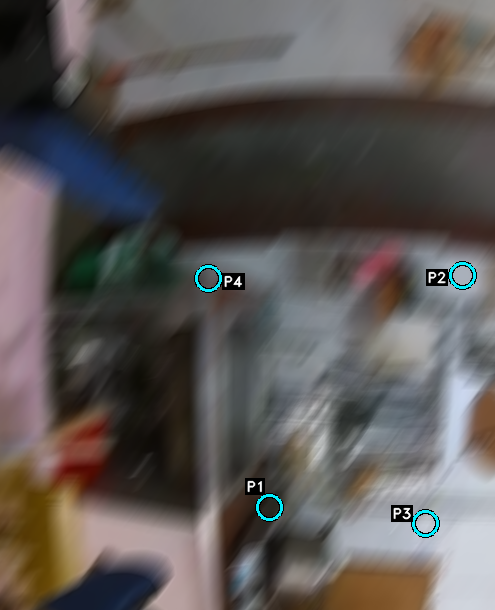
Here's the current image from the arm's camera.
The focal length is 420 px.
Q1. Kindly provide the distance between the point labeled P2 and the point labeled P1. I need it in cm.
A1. Approximately 105cm

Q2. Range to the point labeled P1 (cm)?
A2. Approximately 131cm

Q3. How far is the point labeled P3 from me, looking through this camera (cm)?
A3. Approximately 133cm

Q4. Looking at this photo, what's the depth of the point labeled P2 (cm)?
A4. Approximately 134cm

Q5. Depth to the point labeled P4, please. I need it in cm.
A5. Approximately 96cm

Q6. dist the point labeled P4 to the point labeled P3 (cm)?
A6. Approximately 121cm

